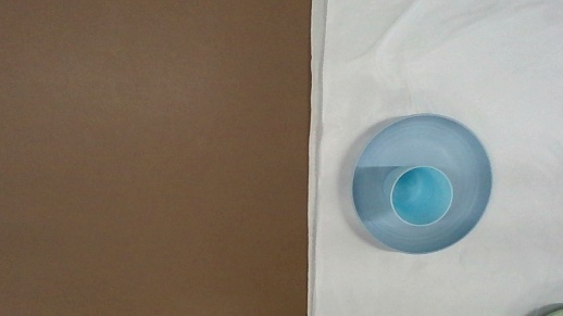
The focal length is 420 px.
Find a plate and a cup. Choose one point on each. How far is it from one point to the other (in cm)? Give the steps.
Plate: pixel (461, 163), depth ≈ 59.8 cm
Cup: pixel (422, 197), depth ≈ 60.3 cm
Difference in the image plane ≈ 7.3 cm
Depth difference = 60.3 - 59.8 = 0.5 cm
Straight-line distance = sqrt(difference in the image plane^2 + depth difference^2) = sqrt(7.3^2 + 0.5^2) = 7.3 cm
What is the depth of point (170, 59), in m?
0.581
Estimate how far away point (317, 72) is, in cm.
58.2
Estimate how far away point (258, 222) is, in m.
0.617
